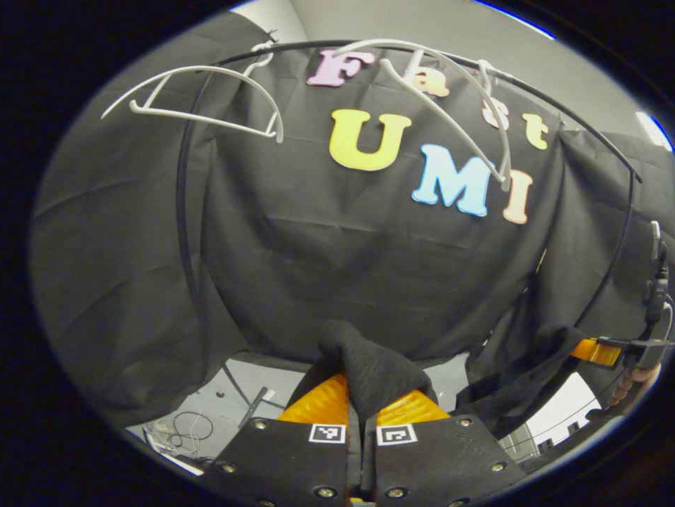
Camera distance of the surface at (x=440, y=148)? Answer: 29.6 inches
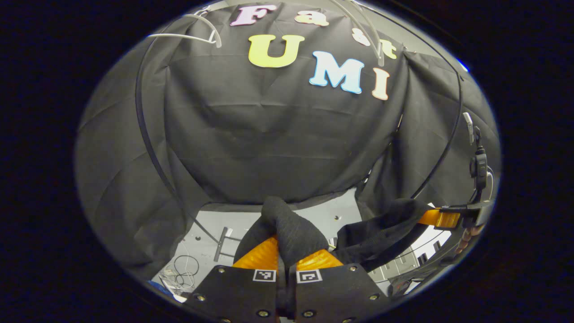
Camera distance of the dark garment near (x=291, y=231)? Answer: 4.1 inches
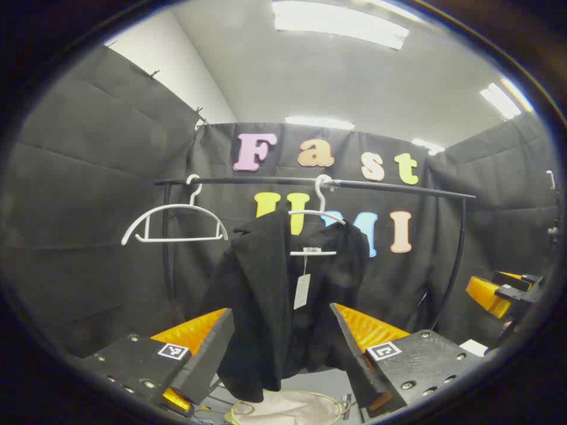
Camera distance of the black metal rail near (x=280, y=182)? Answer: 17.1 inches
